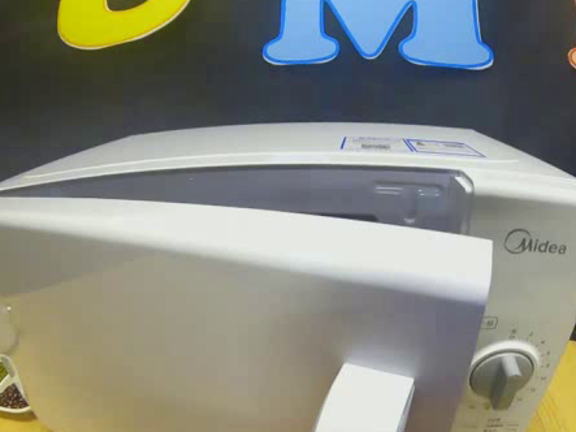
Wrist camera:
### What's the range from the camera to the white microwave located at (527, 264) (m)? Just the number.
0.169

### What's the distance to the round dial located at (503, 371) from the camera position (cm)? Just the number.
18.4

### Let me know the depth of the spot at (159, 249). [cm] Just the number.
12.6

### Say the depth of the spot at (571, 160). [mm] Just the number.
550

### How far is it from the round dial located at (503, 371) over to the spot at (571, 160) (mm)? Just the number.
524

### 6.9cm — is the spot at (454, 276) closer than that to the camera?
nope

